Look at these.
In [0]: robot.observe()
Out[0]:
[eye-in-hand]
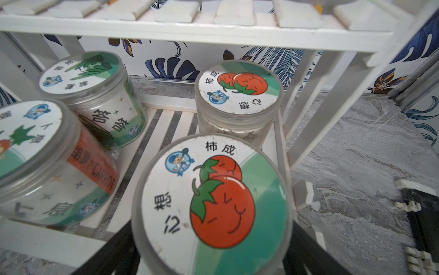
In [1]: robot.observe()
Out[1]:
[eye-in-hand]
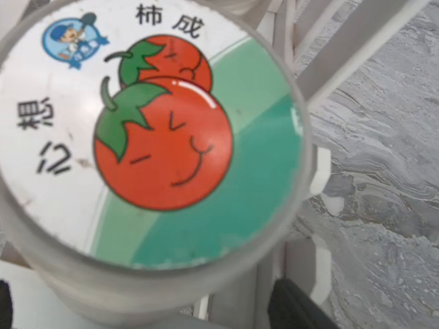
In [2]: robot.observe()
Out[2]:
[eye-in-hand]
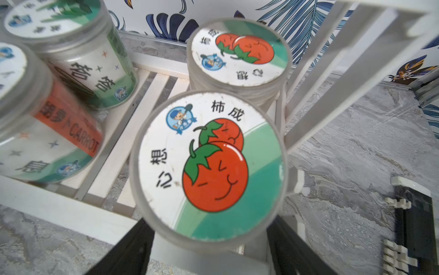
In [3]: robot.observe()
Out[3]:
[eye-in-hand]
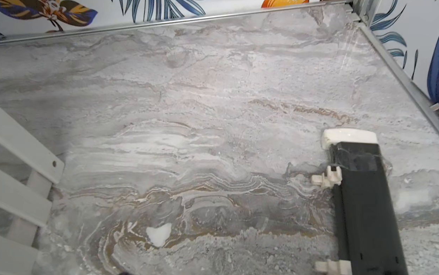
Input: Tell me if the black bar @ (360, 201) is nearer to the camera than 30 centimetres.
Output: yes
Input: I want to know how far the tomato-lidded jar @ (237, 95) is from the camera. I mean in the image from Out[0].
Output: around 13.4 centimetres
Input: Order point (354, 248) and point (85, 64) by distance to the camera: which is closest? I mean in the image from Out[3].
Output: point (354, 248)
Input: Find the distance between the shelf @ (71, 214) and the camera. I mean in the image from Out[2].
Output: around 13.3 centimetres
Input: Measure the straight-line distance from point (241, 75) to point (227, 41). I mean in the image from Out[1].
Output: around 1.1 centimetres
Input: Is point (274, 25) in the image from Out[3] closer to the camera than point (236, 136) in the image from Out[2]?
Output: no
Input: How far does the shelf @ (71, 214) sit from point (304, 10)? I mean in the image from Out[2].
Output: around 52.9 centimetres
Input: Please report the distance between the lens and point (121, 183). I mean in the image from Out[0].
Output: around 18.5 centimetres
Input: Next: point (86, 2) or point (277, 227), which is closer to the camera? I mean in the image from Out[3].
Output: point (277, 227)
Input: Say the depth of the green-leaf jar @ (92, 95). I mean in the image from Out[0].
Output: around 15.1 centimetres
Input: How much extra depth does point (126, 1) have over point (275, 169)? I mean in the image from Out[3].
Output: around 19.2 centimetres
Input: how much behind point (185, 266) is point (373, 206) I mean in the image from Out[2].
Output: around 15.9 centimetres
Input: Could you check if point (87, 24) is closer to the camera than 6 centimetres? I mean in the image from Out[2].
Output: no
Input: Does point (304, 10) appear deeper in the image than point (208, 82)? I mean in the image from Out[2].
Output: yes
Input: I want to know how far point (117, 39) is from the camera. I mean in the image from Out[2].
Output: around 16.7 centimetres
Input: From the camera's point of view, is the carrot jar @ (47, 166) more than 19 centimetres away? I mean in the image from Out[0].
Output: no
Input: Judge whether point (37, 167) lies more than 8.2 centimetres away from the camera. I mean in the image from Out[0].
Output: yes
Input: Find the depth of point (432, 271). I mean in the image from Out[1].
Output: around 34.6 centimetres
